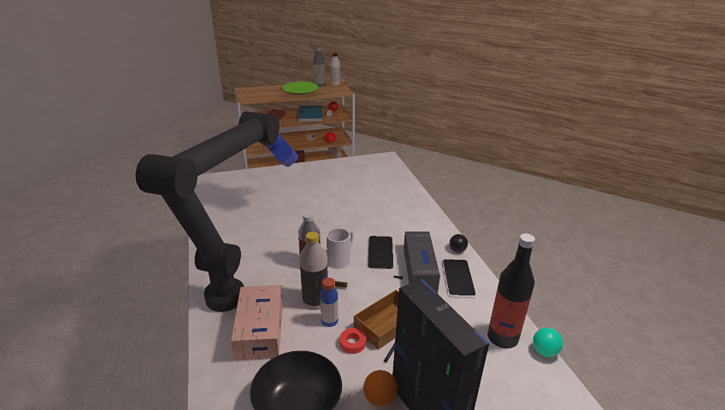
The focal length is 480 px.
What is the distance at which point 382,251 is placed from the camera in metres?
1.452

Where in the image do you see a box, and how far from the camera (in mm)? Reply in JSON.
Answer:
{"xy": [257, 323], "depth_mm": 1119}

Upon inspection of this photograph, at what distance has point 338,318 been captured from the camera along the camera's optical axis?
48.33 inches

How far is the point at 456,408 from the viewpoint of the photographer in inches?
33.27

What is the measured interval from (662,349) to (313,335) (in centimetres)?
171.5

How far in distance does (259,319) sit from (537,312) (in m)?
1.577

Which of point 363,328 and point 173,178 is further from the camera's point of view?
point 363,328

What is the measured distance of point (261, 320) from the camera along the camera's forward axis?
1.126 m

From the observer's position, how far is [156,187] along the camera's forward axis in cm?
92.2

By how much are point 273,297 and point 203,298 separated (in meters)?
0.220

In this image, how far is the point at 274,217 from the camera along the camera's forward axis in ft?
5.293

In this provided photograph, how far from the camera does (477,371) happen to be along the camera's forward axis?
2.685ft

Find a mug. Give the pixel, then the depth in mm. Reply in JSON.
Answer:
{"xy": [338, 248], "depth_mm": 1352}

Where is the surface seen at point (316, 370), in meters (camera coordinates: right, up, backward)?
(-0.101, -0.365, -1.060)

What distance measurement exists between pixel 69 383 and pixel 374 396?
1.516 metres

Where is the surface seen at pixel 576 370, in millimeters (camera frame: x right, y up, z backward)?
(885, -684, -1986)

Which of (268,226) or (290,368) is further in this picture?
(268,226)

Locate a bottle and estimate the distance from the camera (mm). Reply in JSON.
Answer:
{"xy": [513, 297], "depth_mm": 1069}

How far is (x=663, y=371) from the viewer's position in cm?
198.7

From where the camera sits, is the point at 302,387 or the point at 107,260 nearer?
the point at 302,387

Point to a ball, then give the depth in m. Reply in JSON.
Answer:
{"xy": [458, 243], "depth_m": 1.432}
